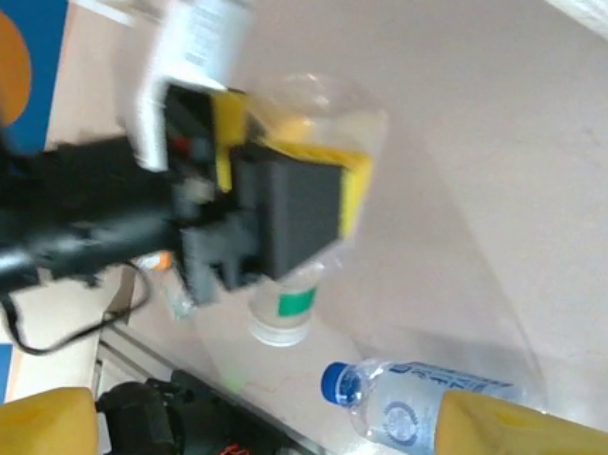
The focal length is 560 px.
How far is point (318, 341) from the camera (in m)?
0.499
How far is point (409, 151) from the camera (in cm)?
44.8
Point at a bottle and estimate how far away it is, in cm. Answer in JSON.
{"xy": [392, 400], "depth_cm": 36.8}
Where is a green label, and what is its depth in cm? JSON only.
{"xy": [294, 303], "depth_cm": 31.4}
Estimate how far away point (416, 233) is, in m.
0.434
